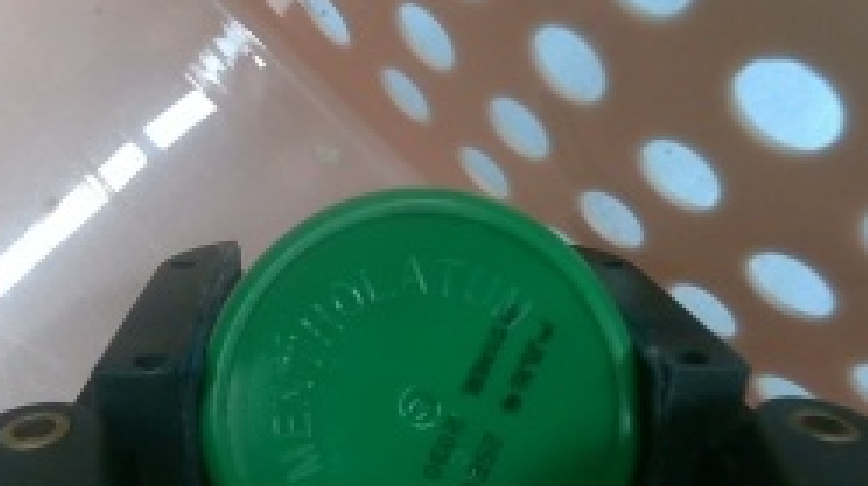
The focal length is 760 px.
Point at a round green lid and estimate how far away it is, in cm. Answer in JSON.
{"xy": [421, 393], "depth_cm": 7.5}
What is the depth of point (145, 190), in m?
0.12
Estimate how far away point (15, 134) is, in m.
0.12
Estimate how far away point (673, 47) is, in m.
0.06
